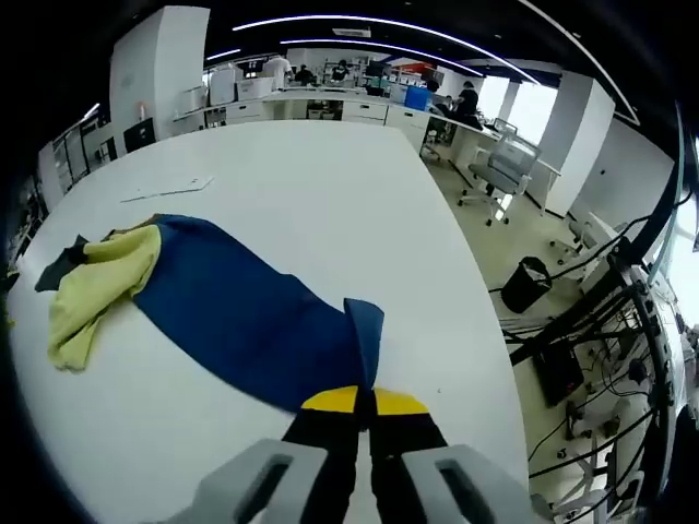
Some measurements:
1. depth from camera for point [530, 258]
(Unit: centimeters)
Approximately 119.1 centimeters.
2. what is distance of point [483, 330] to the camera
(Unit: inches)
Approximately 8.4 inches.
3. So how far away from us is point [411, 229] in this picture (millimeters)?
Somewhere near 305 millimeters.
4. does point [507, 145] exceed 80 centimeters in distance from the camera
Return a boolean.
true
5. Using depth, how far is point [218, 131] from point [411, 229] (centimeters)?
Looks like 86.1 centimeters.
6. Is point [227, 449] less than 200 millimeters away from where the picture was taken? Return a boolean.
true
